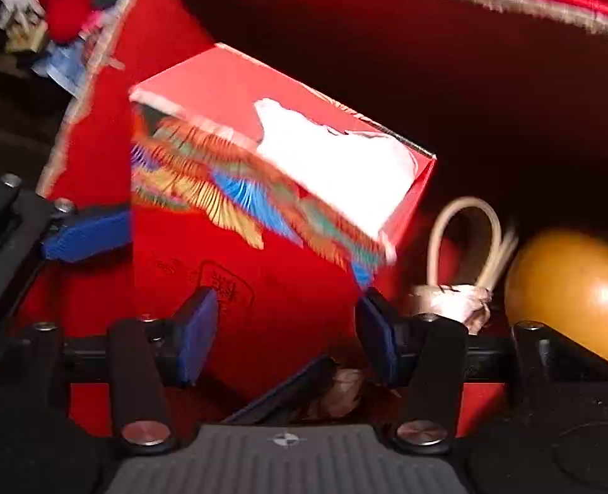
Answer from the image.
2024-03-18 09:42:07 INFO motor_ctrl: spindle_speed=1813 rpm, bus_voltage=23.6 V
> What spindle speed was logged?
The logged spindle speed was 1813 rpm.
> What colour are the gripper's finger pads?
Dark blue
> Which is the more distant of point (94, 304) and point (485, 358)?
point (94, 304)
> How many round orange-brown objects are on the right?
There is one round orange-brown object on the right.
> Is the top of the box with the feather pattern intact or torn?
Its top surface is torn, with a white patch showing.
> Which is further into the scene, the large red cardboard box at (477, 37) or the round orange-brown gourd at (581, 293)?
round orange-brown gourd
